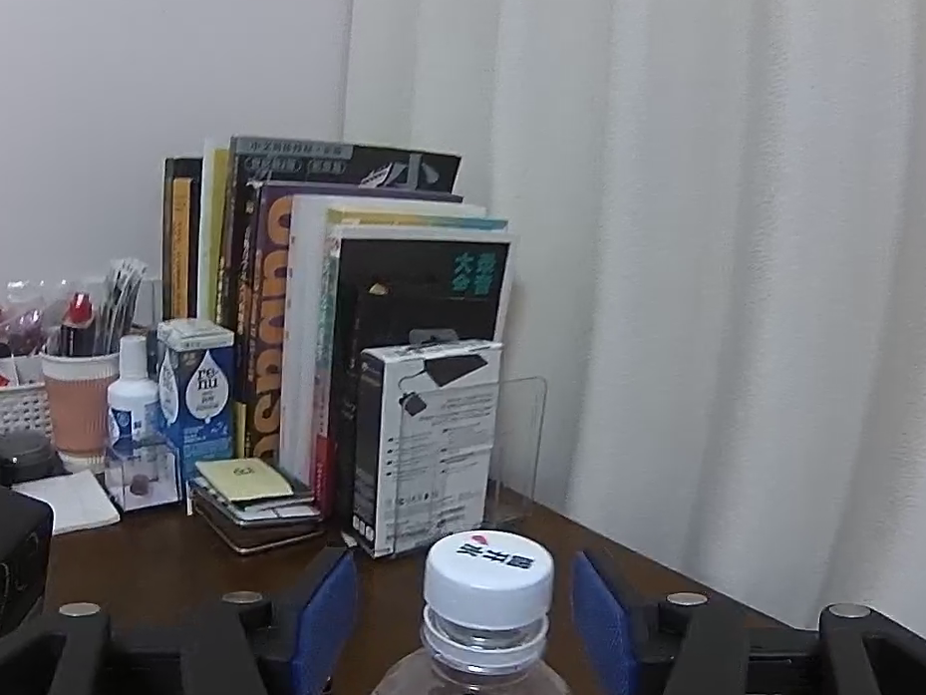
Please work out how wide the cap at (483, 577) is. 0.027 metres
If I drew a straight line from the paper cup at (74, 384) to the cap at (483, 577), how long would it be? 0.510 metres
